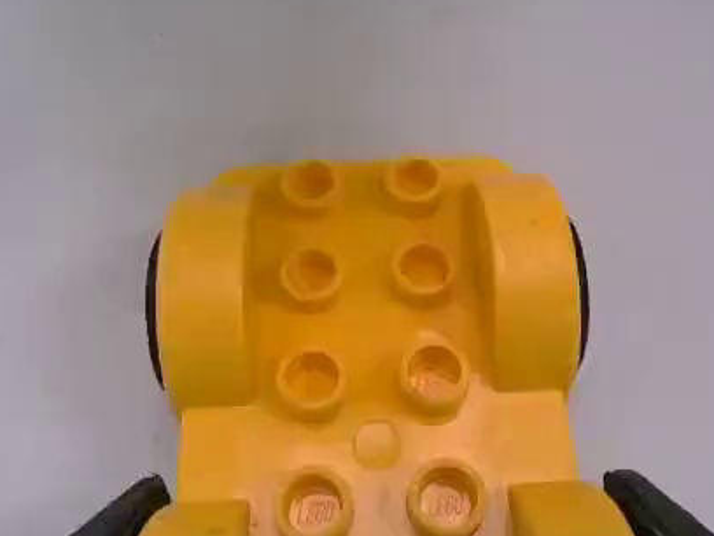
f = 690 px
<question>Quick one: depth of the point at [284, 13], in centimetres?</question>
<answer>17.6</answer>
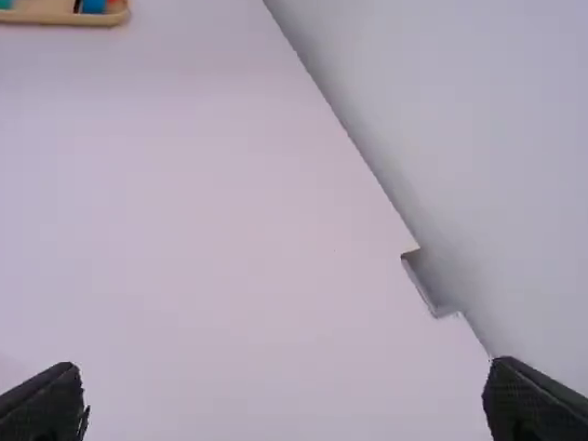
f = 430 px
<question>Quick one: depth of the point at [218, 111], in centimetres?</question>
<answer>42.3</answer>
